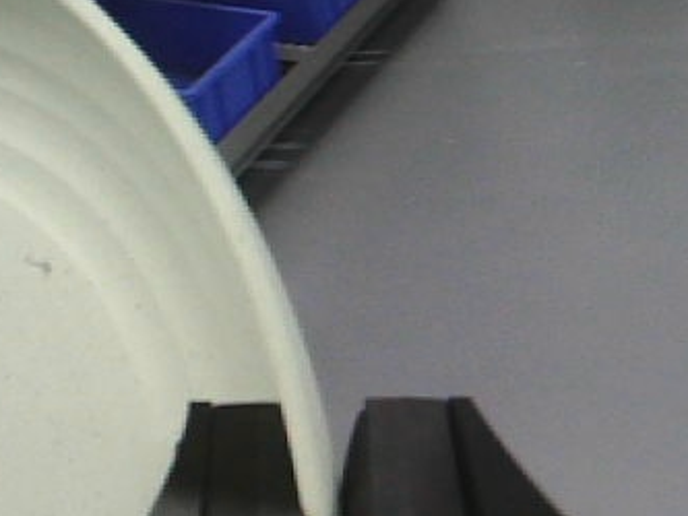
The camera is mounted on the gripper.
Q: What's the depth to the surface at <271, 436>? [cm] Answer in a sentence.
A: In this image, the depth of the surface at <271, 436> is roughly 11.1 centimeters.
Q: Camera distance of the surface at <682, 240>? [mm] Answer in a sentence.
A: The camera sees the surface at <682, 240> at a depth of 1743 millimeters.
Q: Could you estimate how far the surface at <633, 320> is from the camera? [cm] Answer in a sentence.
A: The camera sees the surface at <633, 320> at a depth of 161.5 centimeters.
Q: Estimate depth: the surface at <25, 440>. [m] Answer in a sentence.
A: The distance from the camera to the surface at <25, 440> is 0.172 meters.
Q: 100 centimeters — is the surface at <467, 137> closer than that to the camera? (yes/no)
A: no
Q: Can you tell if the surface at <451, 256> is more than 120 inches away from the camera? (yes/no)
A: no
